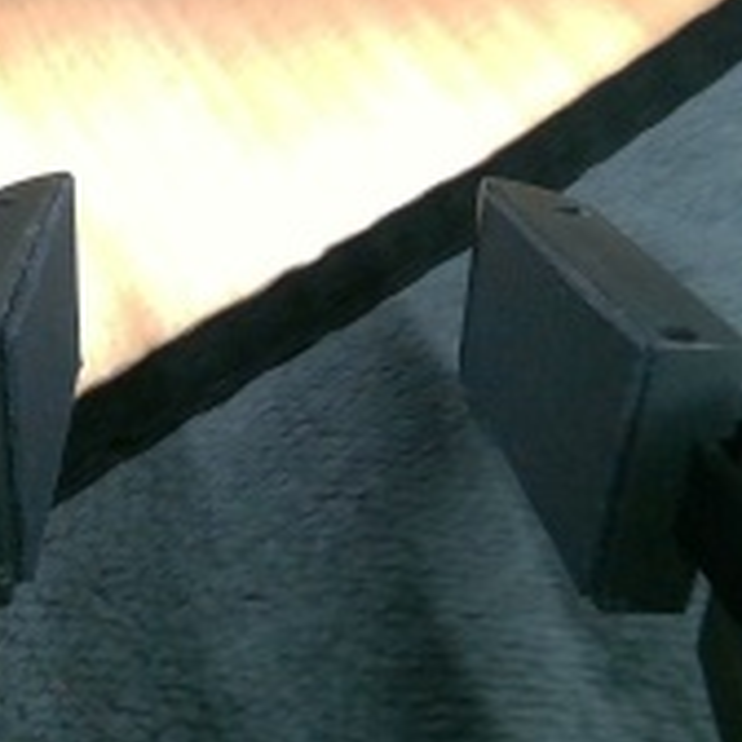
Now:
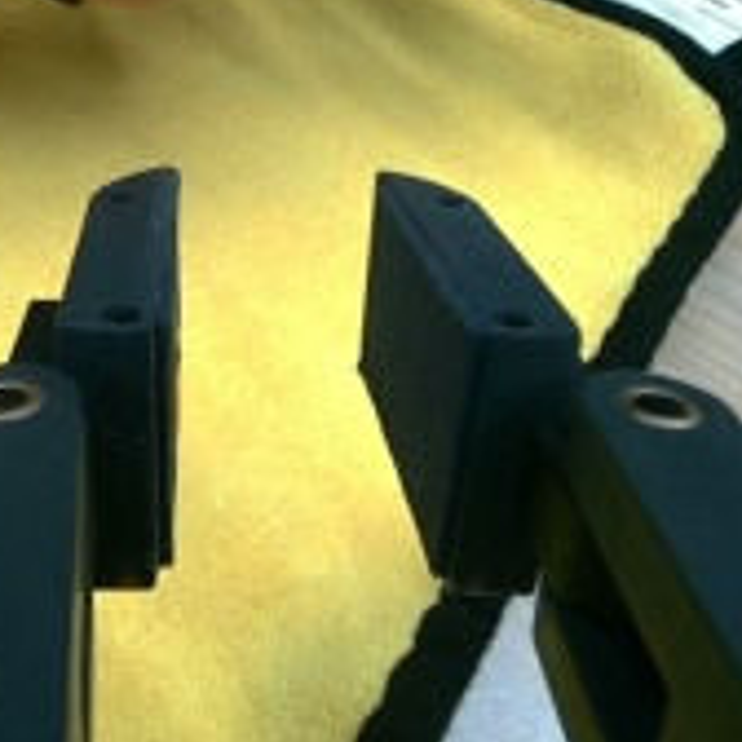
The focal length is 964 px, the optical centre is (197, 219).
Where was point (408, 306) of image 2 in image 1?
on the gripper
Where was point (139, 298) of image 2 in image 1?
on the gripper
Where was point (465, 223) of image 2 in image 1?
on the gripper
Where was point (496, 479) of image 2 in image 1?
on the gripper
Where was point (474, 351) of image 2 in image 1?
on the gripper
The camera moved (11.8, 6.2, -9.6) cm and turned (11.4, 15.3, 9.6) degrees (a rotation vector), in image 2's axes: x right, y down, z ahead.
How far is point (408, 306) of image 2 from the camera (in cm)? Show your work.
In image 1: it moves with the camera, so can't triangulate
Estimated depth ≈ 9.3 cm
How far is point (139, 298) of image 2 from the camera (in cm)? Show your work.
In image 1: it moves with the camera, so can't triangulate
Estimated depth ≈ 8.1 cm
